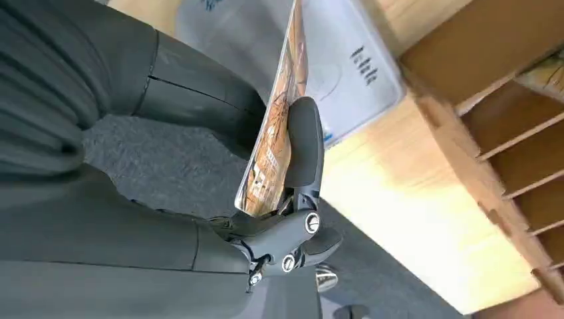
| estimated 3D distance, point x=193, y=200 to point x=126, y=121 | 19.5 inches |
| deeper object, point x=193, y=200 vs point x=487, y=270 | point x=193, y=200 |
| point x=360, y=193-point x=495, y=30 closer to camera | point x=495, y=30 |
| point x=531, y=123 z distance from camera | 5.2 inches |
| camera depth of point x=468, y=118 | 6.3 inches |
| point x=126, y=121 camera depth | 43.9 inches |
